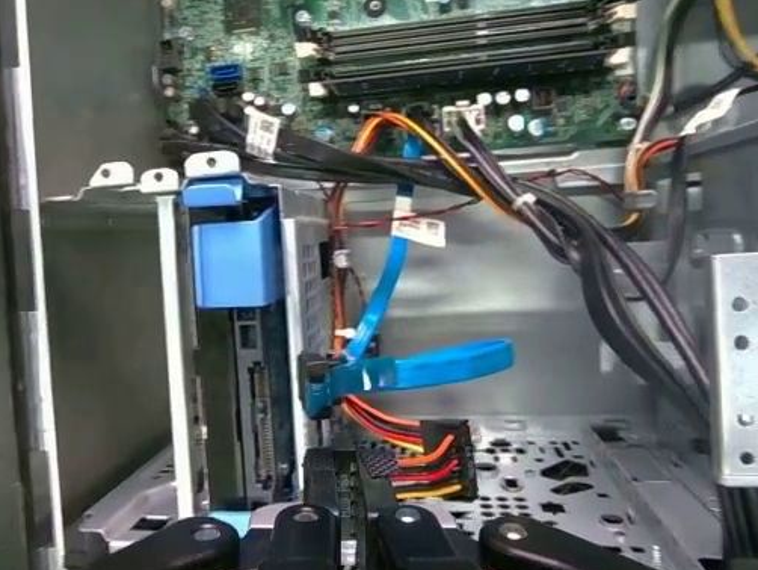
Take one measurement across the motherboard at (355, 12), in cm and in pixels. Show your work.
Real span ≈ 24.0 cm
Opposite edges: (163, 12), (634, 12)
Apparent span = 634 - 163 = 471 px
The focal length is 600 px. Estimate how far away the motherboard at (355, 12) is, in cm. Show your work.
Depth = focal length · real span / apparent span = 600 · 24.0 / 471 = 30.6 cm
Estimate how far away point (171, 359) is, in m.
0.192
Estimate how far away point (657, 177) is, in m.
0.262
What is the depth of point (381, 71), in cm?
30.2
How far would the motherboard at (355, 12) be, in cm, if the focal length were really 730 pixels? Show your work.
Depth = focal length · real span / apparent span = 730 · 24.0 / 471 = 37.2 cm
